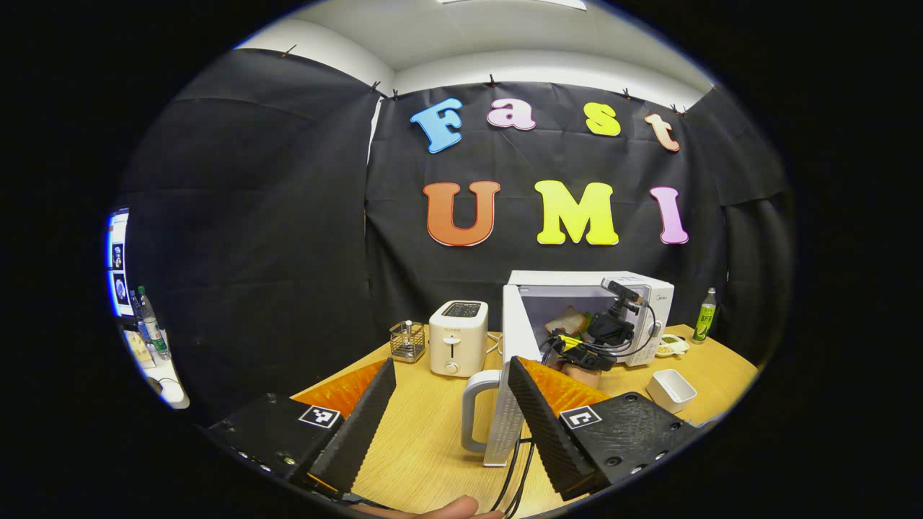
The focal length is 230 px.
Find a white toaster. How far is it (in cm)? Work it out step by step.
Pixel: (459, 318)
Endpoints: (429, 337), (486, 339)
Span in pixels = sqrt((486 - 429)^2 + (339 - 337)^2) = 57 px
Actual span ≈ 12.3 cm
Distance from the camera = focal length * actual span / span in pixels = 230 * 12.3 / 57 = 49.6 cm
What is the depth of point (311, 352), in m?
0.66
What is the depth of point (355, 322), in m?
0.84
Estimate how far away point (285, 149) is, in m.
0.54
